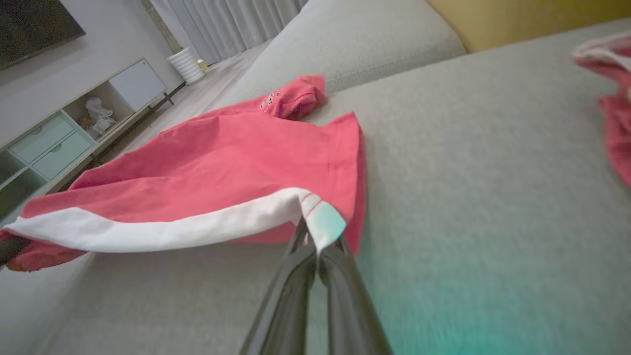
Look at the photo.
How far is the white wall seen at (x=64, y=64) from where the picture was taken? 1987 millimetres
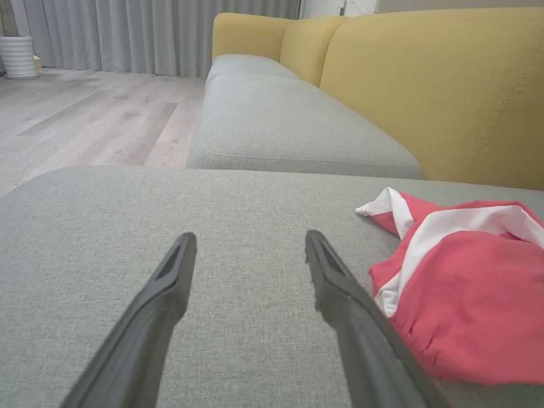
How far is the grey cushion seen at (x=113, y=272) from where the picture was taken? 224 millimetres
